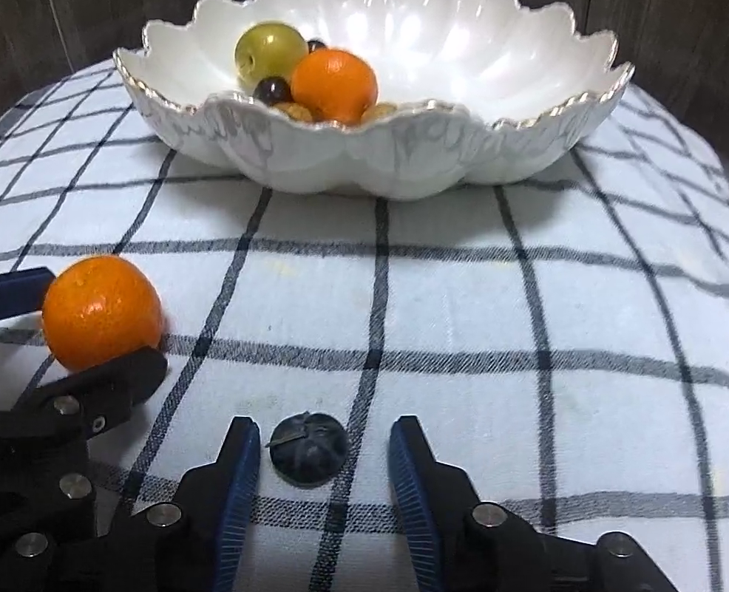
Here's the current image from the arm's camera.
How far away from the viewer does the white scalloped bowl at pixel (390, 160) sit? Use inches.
5.8 inches

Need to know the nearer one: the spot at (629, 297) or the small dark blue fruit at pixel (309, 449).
The small dark blue fruit at pixel (309, 449)

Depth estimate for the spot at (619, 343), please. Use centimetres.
15.3 centimetres

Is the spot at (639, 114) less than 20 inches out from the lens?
Yes

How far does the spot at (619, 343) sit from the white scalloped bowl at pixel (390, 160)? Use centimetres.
10.8 centimetres

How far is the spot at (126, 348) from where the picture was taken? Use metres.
0.131 metres

